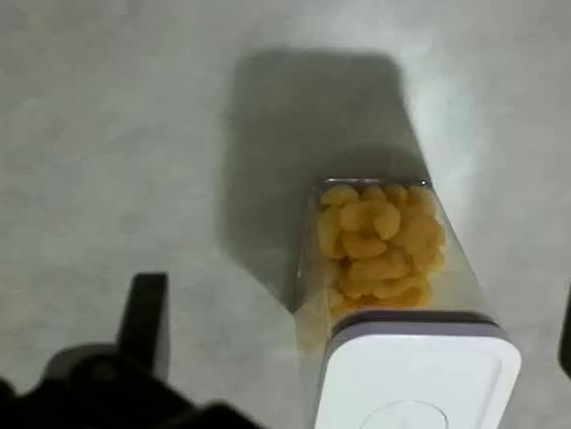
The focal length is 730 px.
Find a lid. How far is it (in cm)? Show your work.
Pixel: (419, 375)
Edges: (320, 393), (513, 385)
Apparent span = √((513 - 320)² + (393 - 385)²) = 193 px
Physical span ≈ 10.9 cm
Depth = focal length × physical span / apparent span = 730 × 10.9 / 193 = 41.2 cm
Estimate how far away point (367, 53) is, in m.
0.47
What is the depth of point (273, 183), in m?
0.53
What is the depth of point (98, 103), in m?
0.48
